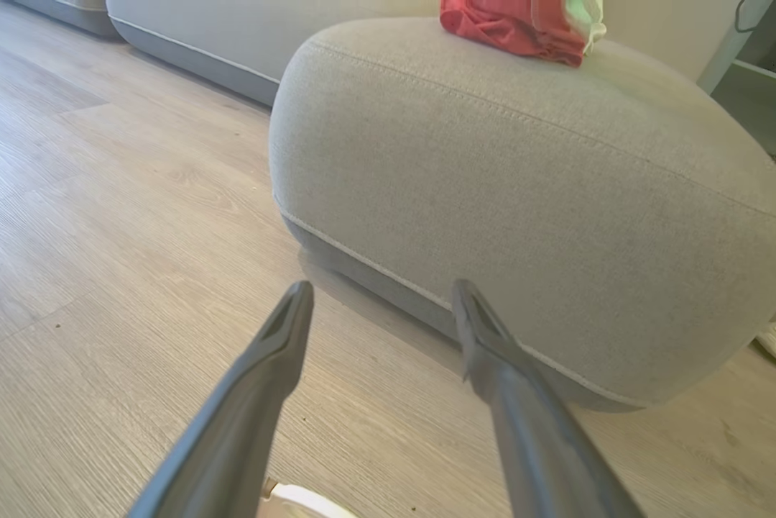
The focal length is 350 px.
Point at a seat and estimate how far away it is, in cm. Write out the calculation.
Pixel: (546, 216)
Edge pixels: (290, 60), (772, 314)
Apparent size = sqrt((772 - 290)^2 + (314 - 60)^2) = 545 px
True size: about 53.2 cm
Distance = focal length * true size / apparent size = 350 * 53.2 / 545 = 34.2 cm
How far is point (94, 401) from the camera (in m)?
0.377
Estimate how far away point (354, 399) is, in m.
0.439
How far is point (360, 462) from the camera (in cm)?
38.4
